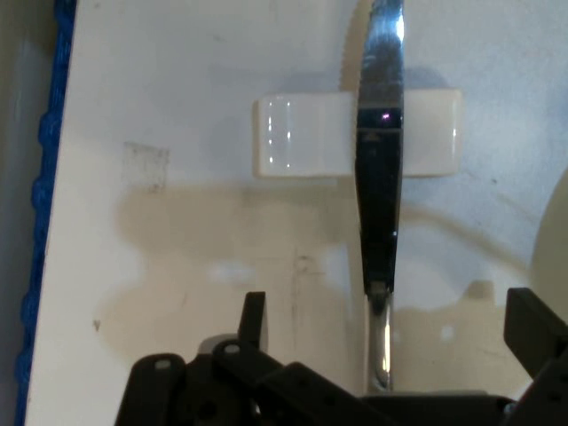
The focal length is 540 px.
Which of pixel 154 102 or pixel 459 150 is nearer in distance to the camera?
pixel 459 150

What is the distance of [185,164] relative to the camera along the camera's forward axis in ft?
0.72

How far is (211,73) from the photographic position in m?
0.21

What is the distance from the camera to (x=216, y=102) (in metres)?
0.21

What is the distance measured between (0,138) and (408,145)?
40.2cm

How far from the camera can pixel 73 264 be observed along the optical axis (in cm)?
22.7

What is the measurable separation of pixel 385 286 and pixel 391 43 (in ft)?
0.29

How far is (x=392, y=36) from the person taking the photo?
0.19 metres

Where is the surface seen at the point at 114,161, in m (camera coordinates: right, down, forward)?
(-0.070, -0.021, 0.222)

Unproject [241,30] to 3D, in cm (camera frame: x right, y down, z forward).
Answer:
(-1.7, -7.1, 21.2)

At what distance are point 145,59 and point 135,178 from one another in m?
0.05

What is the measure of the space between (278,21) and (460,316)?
0.14m

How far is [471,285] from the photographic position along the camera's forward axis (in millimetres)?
210

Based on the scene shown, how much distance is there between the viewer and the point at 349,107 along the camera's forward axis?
0.645 ft

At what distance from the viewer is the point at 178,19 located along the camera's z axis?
0.21 metres

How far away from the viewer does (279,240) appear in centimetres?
21.7

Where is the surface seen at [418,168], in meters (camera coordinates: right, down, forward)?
(0.049, -0.016, 0.196)

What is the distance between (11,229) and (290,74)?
36.7 cm

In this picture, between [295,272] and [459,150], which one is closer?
[459,150]
